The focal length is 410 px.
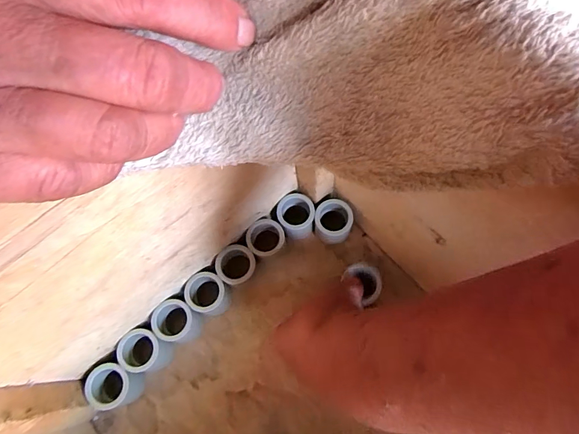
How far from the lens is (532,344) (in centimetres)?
9.5

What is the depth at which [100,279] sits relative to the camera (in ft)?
0.739

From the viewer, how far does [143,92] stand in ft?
0.375

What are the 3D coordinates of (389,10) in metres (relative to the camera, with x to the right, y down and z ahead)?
(0.033, -0.068, 0.134)

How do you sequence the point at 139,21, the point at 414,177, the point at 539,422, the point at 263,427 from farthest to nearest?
1. the point at 263,427
2. the point at 414,177
3. the point at 139,21
4. the point at 539,422

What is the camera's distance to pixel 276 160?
0.587 feet

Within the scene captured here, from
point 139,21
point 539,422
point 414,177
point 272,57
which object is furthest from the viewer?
point 414,177

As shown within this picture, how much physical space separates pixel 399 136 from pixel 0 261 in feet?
0.532

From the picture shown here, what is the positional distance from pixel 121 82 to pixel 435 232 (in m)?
0.208

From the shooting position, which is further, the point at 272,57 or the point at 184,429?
the point at 184,429

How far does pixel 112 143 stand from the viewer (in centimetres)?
11.4

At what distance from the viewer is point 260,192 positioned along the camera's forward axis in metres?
0.298

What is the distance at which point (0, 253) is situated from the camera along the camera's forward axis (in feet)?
0.515

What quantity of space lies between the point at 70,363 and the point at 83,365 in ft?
0.063

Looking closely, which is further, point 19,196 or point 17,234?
point 17,234

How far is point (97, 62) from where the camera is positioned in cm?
10.8

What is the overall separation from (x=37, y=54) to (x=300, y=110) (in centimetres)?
9.5

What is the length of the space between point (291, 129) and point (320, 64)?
0.029 metres

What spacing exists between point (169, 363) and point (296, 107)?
0.261 metres

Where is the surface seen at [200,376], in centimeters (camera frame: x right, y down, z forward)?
(-7.3, 13.1, 33.7)

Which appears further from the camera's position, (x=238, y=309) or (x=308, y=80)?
(x=238, y=309)

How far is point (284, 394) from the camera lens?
12.85 inches

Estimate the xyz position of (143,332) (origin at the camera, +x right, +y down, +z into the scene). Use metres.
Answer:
(-0.112, 0.089, 0.316)
